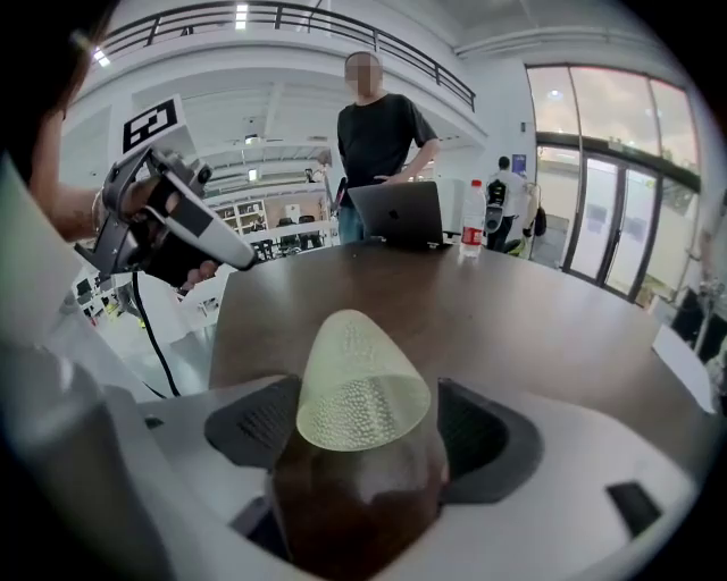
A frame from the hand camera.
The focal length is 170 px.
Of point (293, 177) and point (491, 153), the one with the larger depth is point (293, 177).
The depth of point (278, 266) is 1.6 ft.
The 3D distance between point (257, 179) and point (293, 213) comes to 4.5 ft.
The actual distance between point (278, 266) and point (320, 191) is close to 5.3 ft.
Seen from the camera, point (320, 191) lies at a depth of 5.6 ft.
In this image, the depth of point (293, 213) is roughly 13.9 ft.
